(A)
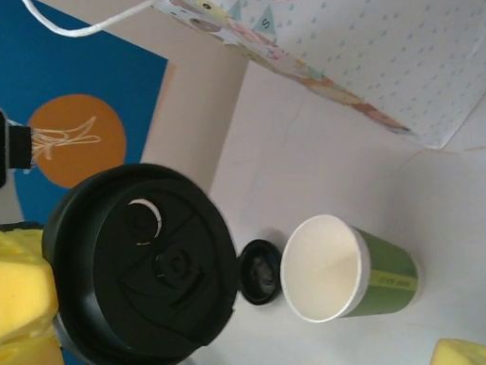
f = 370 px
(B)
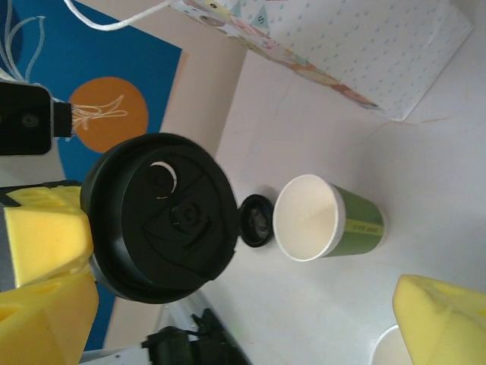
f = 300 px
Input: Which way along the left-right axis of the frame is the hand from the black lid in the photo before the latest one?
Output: right
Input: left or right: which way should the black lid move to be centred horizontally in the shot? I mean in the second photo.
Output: right
